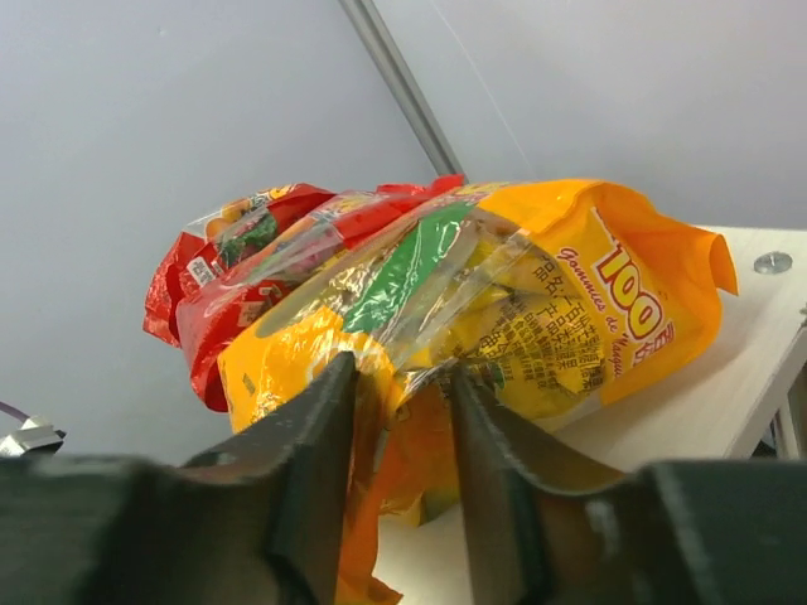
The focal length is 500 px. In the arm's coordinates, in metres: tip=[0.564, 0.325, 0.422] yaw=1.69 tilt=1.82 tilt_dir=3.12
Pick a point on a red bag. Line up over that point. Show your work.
Red bag: pixel (211, 315)
Where the gripper would land: (402, 372)
Error right in the image ≈ -0.101 m
Error up in the image ≈ 0.085 m
Image right, in the arm's axes = (cos(yaw), sin(yaw)) = (cos(1.69), sin(1.69)) = (-0.119, 0.993)
Image up, in the arm's axes = (-sin(yaw), cos(yaw)) = (-0.993, -0.119)
Move = error right × image right + error up × image up = -0.101 × (-0.119, 0.993) + 0.085 × (-0.993, -0.119) = (-0.072, -0.110) m
Target = tip + move = (0.564, 0.325) + (-0.072, -0.110) = (0.492, 0.215) m
Distance to move = √((-0.072)² + (-0.110)²) = 0.131 m
Lined up before the move (within 0.02 m)? 0.131 ≥ 0.02, so no
